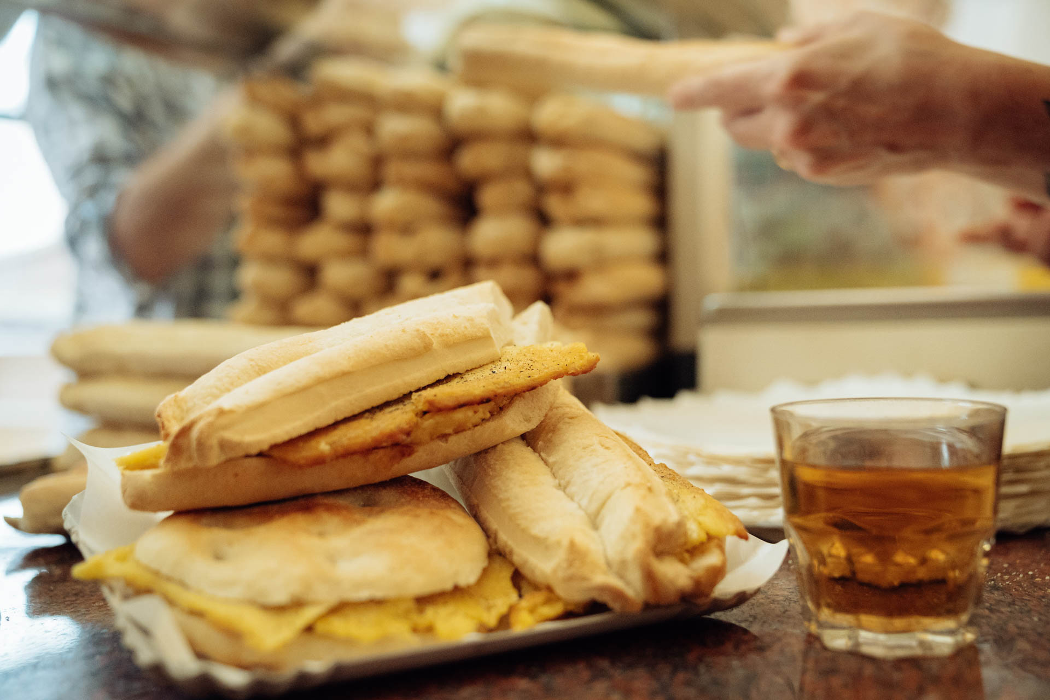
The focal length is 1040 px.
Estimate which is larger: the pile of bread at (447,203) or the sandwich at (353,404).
The pile of bread

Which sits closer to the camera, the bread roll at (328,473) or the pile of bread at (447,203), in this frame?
The bread roll

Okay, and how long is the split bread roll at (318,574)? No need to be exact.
Approximately 6in

